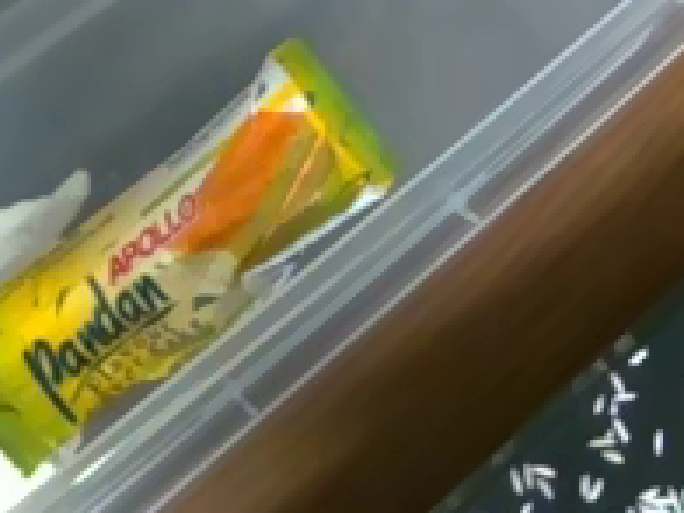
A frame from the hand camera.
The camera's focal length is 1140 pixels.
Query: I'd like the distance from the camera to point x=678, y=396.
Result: 31.8 cm.
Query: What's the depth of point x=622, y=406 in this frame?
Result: 31.6 cm.
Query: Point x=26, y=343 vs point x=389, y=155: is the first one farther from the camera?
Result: No.
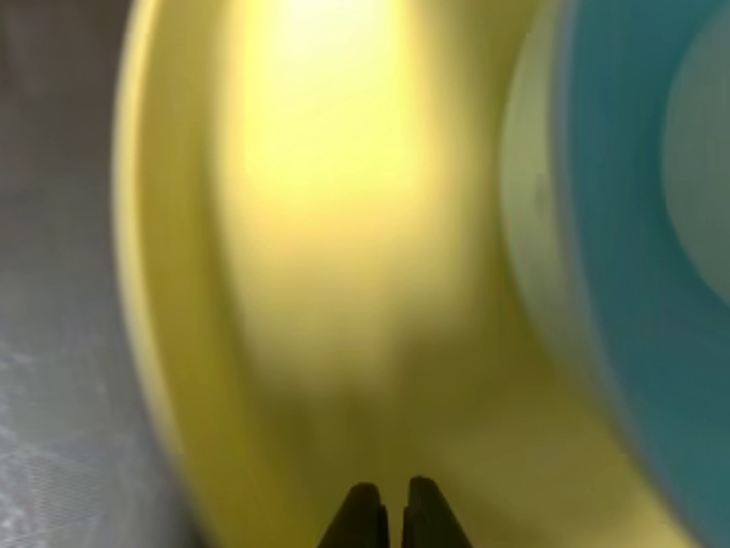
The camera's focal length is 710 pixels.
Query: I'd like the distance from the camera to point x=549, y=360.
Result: 11.5 cm.
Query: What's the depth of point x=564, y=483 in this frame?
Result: 11.3 cm.
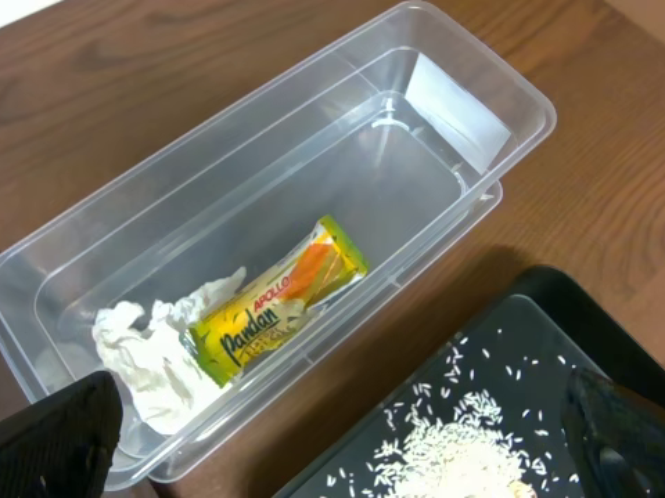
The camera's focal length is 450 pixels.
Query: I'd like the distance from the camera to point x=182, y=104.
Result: 39.0 cm.
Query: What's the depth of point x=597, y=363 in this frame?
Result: 31.4 cm.
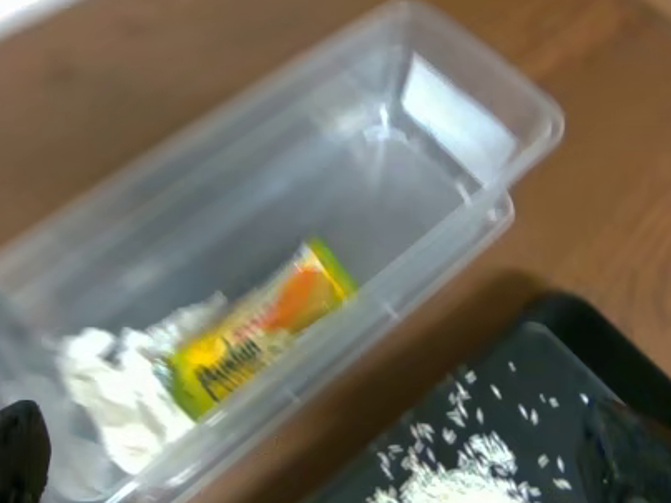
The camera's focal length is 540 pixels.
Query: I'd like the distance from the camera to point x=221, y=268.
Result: 36.8 cm.
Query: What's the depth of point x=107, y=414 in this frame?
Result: 29.3 cm.
